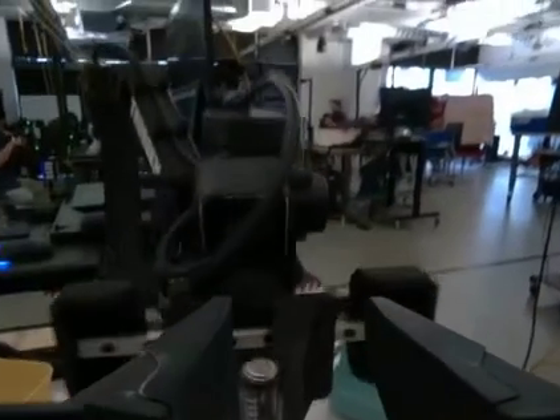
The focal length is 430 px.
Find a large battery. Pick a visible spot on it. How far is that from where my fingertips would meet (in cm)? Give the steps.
Where the fingertips would meet: pixel (299, 315), depth ≈ 10.9 cm
Large battery: pixel (260, 403), depth ≈ 15.1 cm
Forward = object depth − fingertip depth = 15.1 − 10.9 = 4.2 cm
Right of the fingertips ≈ -0.9 cm
Down from the fingertips ≈ 3.8 cm
Straight-line distance = √(forward² + right² + down²) = √(4.2² + (-0.9)² + 3.8²) = 5.7 cm
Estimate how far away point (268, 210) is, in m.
0.212
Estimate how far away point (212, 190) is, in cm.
21.0
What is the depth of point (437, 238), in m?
4.330
